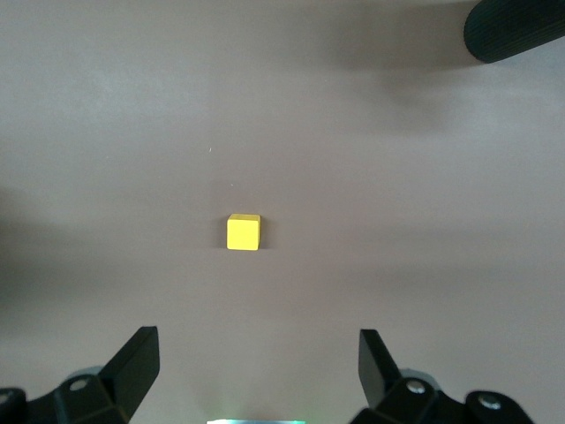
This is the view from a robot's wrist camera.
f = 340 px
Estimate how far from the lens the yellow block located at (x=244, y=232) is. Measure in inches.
21.4 inches.
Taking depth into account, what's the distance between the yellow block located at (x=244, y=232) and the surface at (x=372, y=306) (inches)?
10.8 inches.
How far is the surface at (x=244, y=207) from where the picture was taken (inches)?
23.0 inches.
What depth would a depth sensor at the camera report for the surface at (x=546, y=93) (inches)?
21.7 inches.
